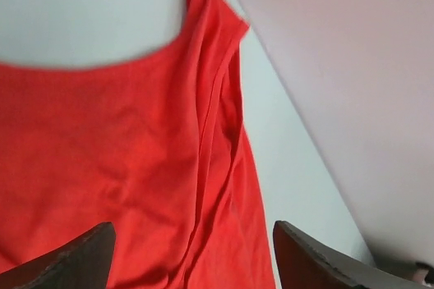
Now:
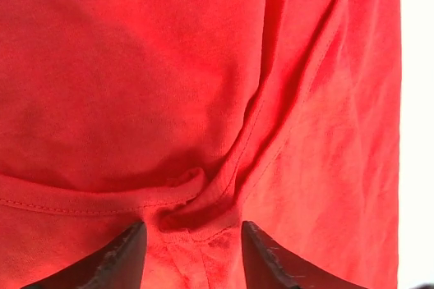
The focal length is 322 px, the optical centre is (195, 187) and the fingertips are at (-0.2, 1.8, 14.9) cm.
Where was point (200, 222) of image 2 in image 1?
out of view
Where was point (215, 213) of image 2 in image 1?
out of view
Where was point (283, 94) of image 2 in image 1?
[206, 225]
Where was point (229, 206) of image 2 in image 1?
out of view
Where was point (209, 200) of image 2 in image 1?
out of view
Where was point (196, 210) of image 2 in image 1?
out of view
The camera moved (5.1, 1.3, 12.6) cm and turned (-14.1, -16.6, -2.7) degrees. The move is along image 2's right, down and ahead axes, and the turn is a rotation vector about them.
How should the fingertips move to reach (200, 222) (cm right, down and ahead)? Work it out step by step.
In image 1: out of view, so can't triangulate
Depth by eye: about 15.2 cm
Right of the camera = (x - centre x) * depth / focal length = (200 - 195) * 15.2 / 322 = 0.2 cm
Down from the camera = (y - centre y) * depth / focal length = (222 - 187) * 15.2 / 322 = 1.7 cm
Offset = (right, down, depth) - fingertips = (0.2, 1.7, 15.2) - (-0.2, 1.8, 14.9) = (0.4, -0.1, 0.3) cm
Would the fingertips close on that exact spot? yes
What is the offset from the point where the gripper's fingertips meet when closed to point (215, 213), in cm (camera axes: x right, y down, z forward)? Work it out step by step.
In image 1: out of view, so can't triangulate
Depth by eye: about 15.3 cm
Right of the camera = (x - centre x) * depth / focal length = (215 - 195) * 15.3 / 322 = 1.0 cm
Down from the camera = (y - centre y) * depth / focal length = (213 - 187) * 15.3 / 322 = 1.2 cm
Offset = (right, down, depth) - fingertips = (1.0, 1.2, 15.3) - (-0.2, 1.8, 14.9) = (1.2, -0.6, 0.4) cm
Would the fingertips close on that exact spot? maybe
